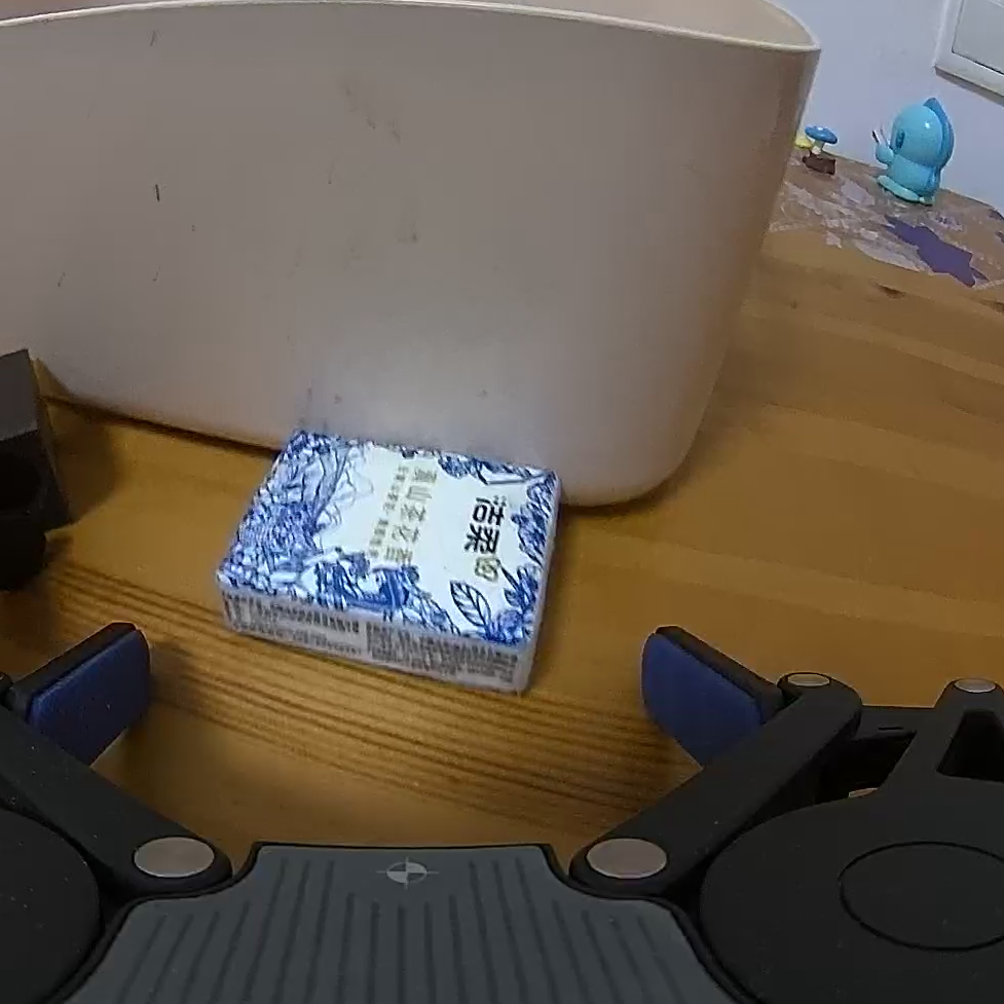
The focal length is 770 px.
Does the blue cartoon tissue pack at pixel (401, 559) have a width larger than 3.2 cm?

Yep

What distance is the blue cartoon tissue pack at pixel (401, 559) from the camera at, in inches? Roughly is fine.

6 in

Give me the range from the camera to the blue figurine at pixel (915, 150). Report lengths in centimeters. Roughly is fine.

39 cm

